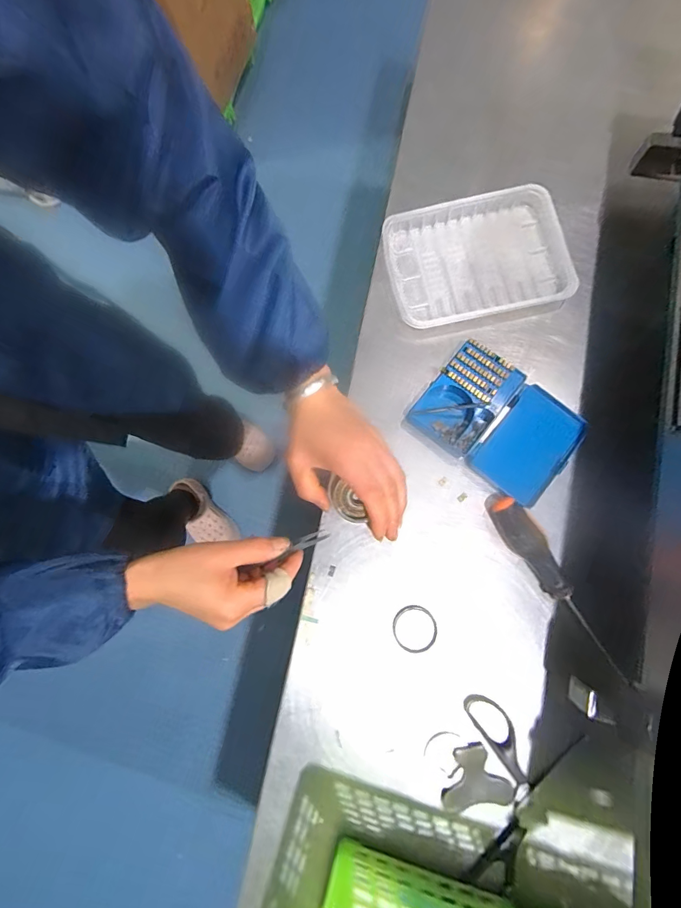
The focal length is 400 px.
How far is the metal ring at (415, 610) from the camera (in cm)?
36.9
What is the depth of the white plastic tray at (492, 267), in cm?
42.7
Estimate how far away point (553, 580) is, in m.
0.350
